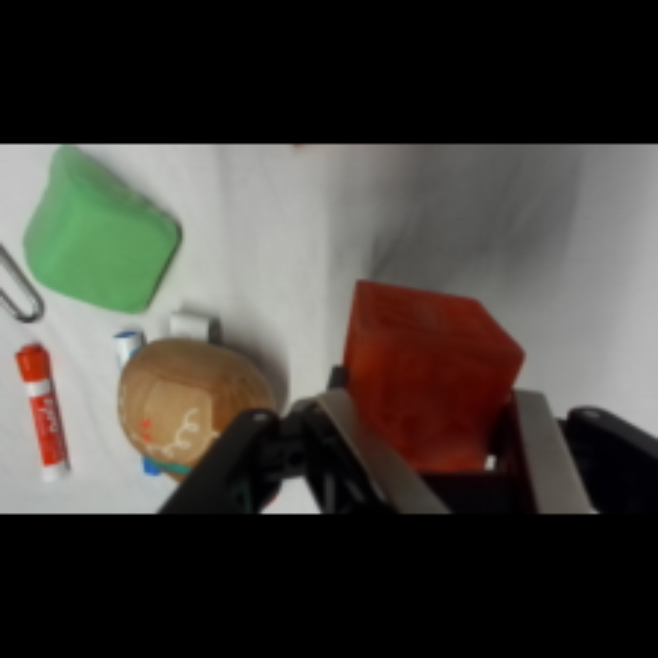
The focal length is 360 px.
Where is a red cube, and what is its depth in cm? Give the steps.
Position in the image: (433, 374)
Edges: (348, 369), (507, 395)
Apparent size = sqrt((507 - 348)^2 + (395 - 369)^2) = 161 px
True size ≈ 5.2 cm
Distance from the camera = focal length * true size / apparent size = 360 * 5.2 / 161 = 11.6 cm
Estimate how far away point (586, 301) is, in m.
0.225
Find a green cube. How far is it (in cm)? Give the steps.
Position in the image: (89, 239)
Edges: (68, 296), (123, 186)
Apparent size = sqrt((123 - 68)^2 + (296 - 186)^2) = 123 px
True size ≈ 8.0 cm
Distance from the camera = focal length * true size / apparent size = 360 * 8.0 / 123 = 23.4 cm
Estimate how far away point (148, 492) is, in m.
0.313
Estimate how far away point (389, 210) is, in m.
0.227
